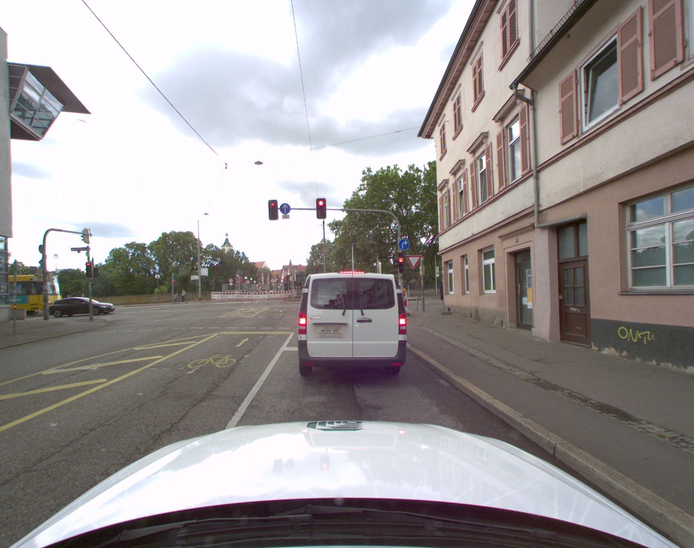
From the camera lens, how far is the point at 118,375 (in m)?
5.93

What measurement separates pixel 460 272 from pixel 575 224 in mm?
7946

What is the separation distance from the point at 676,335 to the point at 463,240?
10.0 m

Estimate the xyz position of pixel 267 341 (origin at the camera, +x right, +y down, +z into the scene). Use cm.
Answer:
(-244, 202, 1002)

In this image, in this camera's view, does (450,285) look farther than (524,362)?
Yes

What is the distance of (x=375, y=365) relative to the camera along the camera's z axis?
5.47 m

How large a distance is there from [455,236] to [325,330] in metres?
13.1

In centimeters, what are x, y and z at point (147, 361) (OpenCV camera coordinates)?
(-447, 192, 721)

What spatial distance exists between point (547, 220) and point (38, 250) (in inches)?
1049

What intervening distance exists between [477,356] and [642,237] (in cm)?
383

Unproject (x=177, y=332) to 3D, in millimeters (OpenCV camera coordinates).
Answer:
(-6189, 2100, 11859)

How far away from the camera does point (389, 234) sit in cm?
4194

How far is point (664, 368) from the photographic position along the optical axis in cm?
605

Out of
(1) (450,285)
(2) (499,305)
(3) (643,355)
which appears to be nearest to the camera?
(3) (643,355)

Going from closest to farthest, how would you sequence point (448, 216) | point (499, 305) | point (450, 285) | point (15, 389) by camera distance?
1. point (15, 389)
2. point (499, 305)
3. point (448, 216)
4. point (450, 285)

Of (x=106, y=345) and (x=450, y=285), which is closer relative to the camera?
(x=106, y=345)

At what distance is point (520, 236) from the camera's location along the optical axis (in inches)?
424

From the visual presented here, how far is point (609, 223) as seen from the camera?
7437mm

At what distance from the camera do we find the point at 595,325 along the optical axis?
305 inches

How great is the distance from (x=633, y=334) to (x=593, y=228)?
2386 mm

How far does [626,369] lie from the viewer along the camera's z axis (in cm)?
603

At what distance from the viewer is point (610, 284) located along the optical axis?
7.37m

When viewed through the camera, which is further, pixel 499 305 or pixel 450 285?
pixel 450 285
